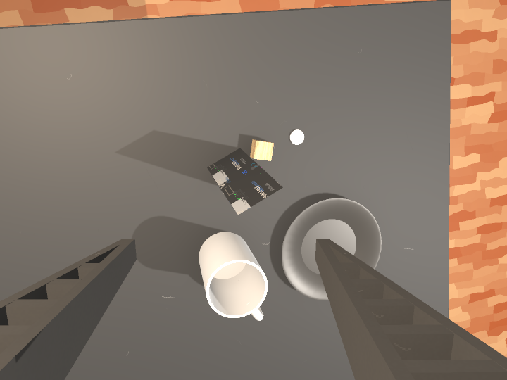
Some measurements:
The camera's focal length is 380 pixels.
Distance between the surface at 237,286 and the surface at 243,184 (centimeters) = 16
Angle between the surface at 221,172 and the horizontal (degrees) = 79
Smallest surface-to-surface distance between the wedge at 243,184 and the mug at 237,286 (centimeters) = 6
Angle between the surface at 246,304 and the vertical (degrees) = 0
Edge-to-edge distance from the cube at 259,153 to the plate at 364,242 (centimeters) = 8
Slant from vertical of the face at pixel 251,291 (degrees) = 0
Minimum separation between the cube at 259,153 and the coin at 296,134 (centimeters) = 3
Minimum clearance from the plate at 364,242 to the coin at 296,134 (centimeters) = 8
